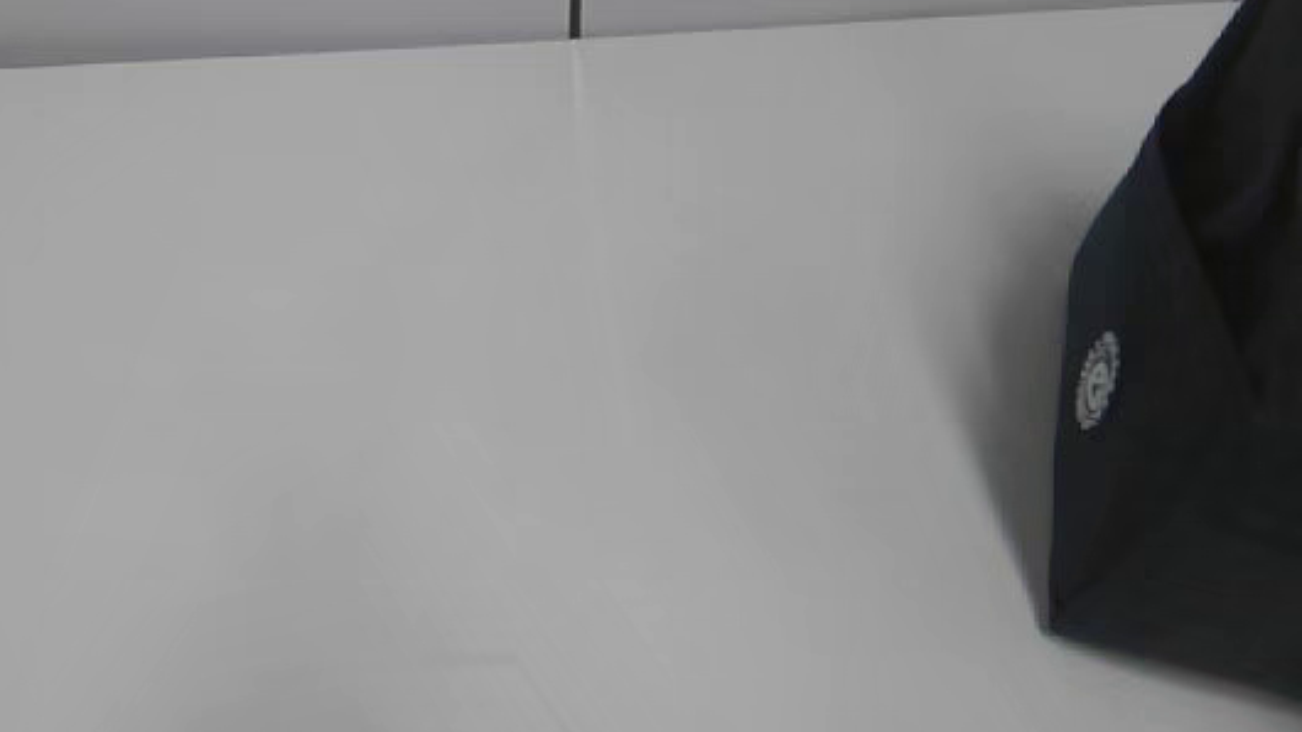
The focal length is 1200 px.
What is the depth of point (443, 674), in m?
0.408
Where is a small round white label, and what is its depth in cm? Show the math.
Position in the image: (1099, 381)
Opposite edges: (1084, 431), (1110, 329)
Size in pixels = √((1110 - 1084)² + (431 - 329)²) = 105 px
Physical size ≈ 3.6 cm
Distance = focal length · physical size / size in pixels = 1200 · 3.6 / 105 = 41.1 cm
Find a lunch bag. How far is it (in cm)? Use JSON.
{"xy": [1180, 443], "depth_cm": 35.6}
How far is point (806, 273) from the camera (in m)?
0.554
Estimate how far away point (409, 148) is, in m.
0.624
